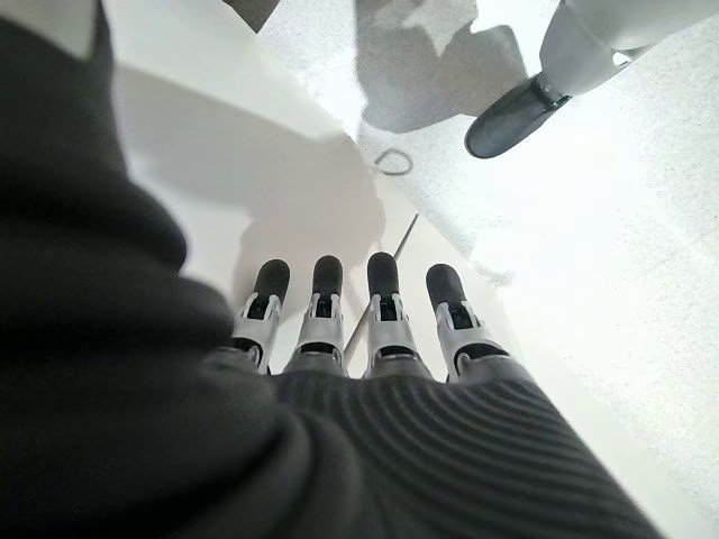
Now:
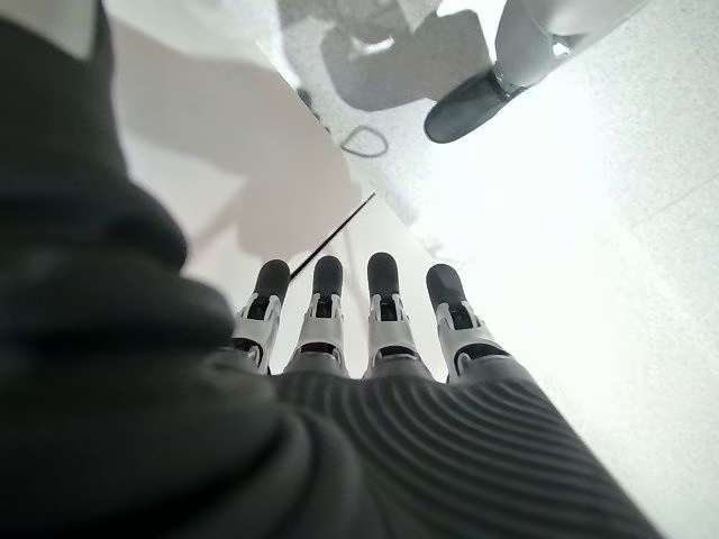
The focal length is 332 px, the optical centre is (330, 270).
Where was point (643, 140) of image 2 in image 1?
[706, 143]
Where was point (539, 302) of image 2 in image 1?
[602, 321]
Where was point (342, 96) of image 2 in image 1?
[377, 117]
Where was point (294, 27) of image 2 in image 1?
[328, 55]
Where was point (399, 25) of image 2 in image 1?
[433, 44]
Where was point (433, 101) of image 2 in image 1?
[471, 117]
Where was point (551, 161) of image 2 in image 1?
[605, 169]
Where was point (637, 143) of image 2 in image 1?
[700, 146]
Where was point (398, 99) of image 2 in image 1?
[435, 116]
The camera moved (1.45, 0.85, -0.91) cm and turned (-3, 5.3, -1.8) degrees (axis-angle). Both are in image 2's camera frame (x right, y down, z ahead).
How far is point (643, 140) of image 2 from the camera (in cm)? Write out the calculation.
In image 1: (706, 143)
Lens distortion: too large to triangulate
Depth ≈ 44.7 cm
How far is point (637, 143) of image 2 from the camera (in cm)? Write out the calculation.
In image 1: (700, 146)
Lens distortion: too large to triangulate
Depth ≈ 44.9 cm
